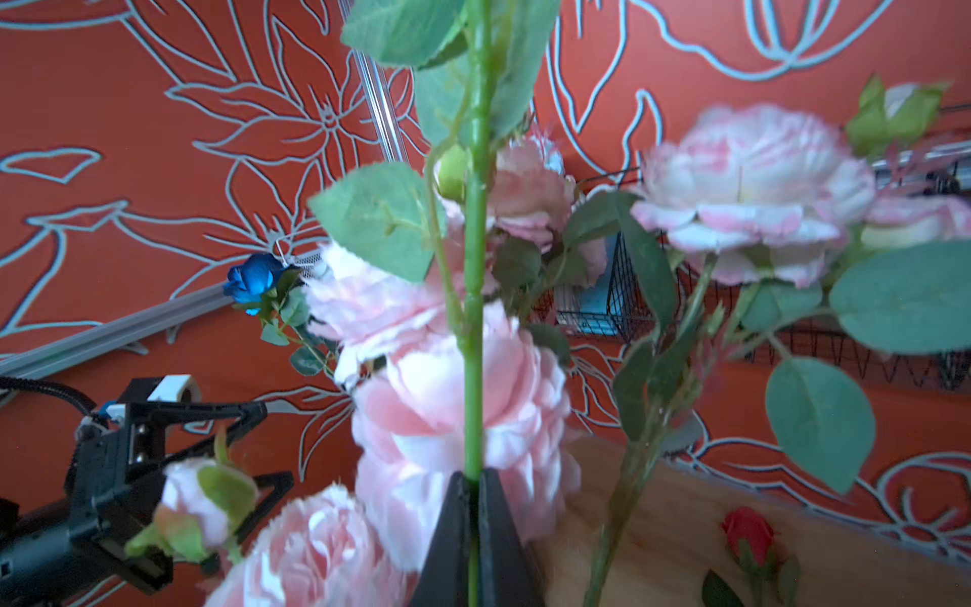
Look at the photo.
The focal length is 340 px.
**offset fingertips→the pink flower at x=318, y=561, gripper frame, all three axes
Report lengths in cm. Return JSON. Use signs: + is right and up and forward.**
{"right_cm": -4.6, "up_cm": -2.6, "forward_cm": -0.4}

